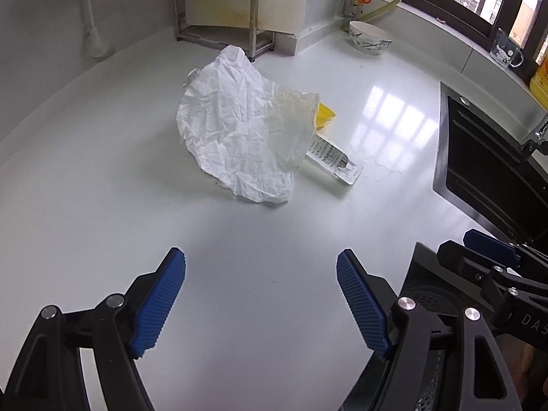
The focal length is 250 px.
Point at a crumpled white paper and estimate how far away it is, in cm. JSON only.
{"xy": [237, 142], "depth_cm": 27.2}
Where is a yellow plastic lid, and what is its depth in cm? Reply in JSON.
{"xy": [325, 116], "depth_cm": 32.5}
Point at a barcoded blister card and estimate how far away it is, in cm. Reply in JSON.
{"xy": [337, 160], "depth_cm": 28.1}
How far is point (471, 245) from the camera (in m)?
0.157
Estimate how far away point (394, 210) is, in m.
0.268
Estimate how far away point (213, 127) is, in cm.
25.6
